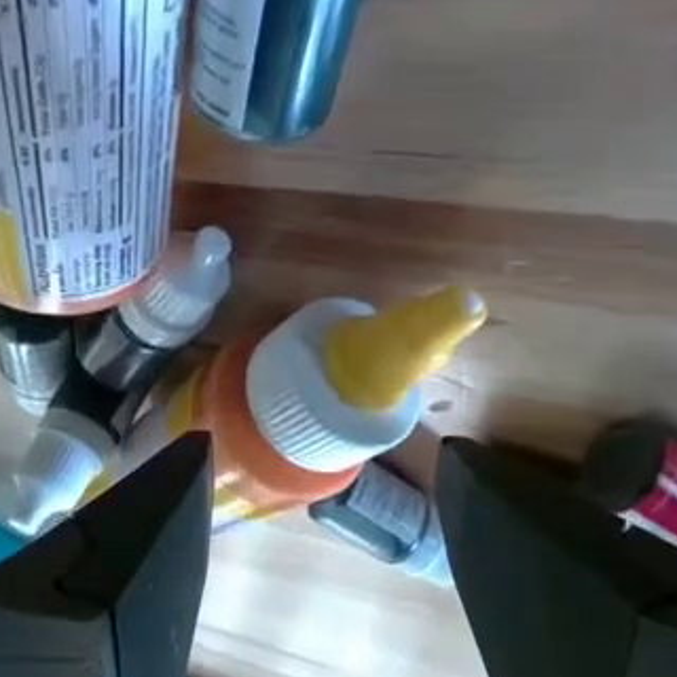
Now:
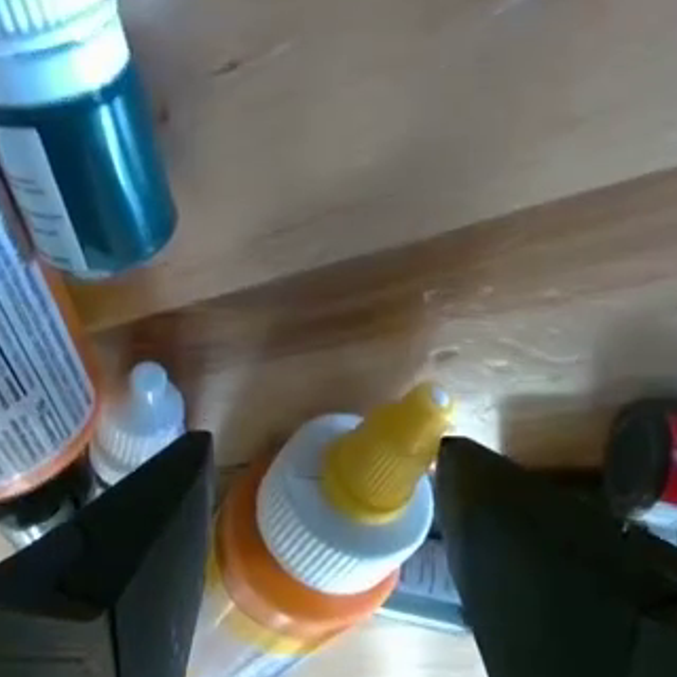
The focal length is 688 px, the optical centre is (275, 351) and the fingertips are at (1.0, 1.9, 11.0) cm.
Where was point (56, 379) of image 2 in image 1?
[148, 219]
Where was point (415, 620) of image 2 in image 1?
[349, 537]
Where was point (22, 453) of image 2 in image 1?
[89, 279]
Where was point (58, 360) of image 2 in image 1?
[156, 201]
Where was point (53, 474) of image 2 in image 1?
[97, 309]
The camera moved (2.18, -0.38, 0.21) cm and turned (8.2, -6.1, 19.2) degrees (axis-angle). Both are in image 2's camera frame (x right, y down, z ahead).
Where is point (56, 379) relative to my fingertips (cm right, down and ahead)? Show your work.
Same point in image 1: (148, 219)
Lens distortion: small
Corrected for the turn = (148, 219) rotated by (-8.2, 6.1, -19.2) degrees = (203, 354)
Parallax in x = 203 − 56 = 147 px
Pixels from centre = 203 − 275 = -72 px
Depth = (focal length × move right − pixels from centre × move ahead) ÷ parallax = (688 × 2.18 − (-72) × 0.21) ÷ 147 = (1499.84 − (-15.12)) ÷ 147 = 1514.96 ÷ 147 = 10.3 cm
Right of the camera = (x − centre x) × depth ÷ focal length = (56 − 275) × 10.3 ÷ 688 = -3.3 cm
Down from the camera = (y − centre y) × depth ÷ focal length = (379 − 351) × 10.3 ÷ 688 = 0.4 cm
From the fingertips = (right, down, depth) − fingertips = (-3.3, 0.4, 10.3) − (1.0, 1.9, 11.0) = (-4.3, -1.5, -0.7) cm
If I closed now, would that point be between the fingertips? maybe
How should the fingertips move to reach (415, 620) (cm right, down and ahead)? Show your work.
Same point in image 1: (349, 537)
Lens distortion: small
Corrected for the turn = (349, 537) rotated by (-8.2, 6.1, -19.2) degrees = (507, 601)
Parallax in x = 507 − 415 = 92 px
Pixels from centre = 507 − 275 = 232 px
Depth = (focal length × move right − pixels from centre × move ahead) ÷ parallax = (688 × 2.18 − 232 × 0.21) ÷ 92 = (1499.84 − 48.72) ÷ 92 = 1451.12 ÷ 92 = 15.8 cm
Right of the camera = (x − centre x) × depth ÷ focal length = (415 − 275) × 15.8 ÷ 688 = 3.2 cm
Down from the camera = (y − centre y) × depth ÷ focal length = (620 − 351) × 15.8 ÷ 688 = 6.2 cm
From the fingertips = (right, down, depth) − fingertips = (3.2, 6.2, 15.8) − (1.0, 1.9, 11.0) = (2.2, 4.3, 4.8) cm
If I closed now, would that point be between the fingertips? no
